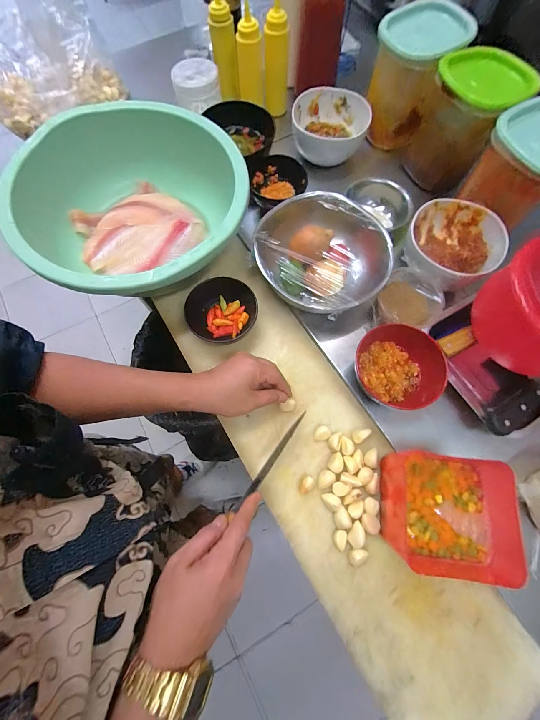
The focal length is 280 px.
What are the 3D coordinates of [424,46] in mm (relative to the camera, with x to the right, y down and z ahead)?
(256, -520, 471)

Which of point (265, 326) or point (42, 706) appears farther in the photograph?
point (265, 326)

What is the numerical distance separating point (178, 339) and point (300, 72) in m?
0.650

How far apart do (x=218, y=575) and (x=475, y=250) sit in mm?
586

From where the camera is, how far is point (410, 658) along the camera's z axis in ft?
1.127

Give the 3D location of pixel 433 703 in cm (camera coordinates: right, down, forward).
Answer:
(18.9, 39.8, 32.9)

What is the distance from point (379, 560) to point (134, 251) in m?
0.598

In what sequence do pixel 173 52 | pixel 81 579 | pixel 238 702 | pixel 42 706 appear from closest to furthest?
pixel 42 706 → pixel 81 579 → pixel 173 52 → pixel 238 702

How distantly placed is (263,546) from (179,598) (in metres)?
1.217

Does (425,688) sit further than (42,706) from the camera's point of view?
Yes

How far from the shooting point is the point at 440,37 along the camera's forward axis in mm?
462

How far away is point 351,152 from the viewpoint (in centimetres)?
56.0

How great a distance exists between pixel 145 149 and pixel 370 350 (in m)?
0.518

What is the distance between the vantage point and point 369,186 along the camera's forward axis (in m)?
0.534

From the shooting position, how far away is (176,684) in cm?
23.4

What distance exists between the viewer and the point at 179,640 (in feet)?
0.816

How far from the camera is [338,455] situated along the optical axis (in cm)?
41.2

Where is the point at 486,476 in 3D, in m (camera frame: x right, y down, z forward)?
(0.267, 0.143, 0.349)

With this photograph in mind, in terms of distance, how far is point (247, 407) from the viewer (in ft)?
1.192

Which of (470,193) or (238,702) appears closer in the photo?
(470,193)

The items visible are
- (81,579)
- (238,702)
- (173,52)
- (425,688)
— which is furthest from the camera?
(238,702)

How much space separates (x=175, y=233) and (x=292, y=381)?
1.095ft

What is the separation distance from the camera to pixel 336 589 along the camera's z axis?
363 millimetres
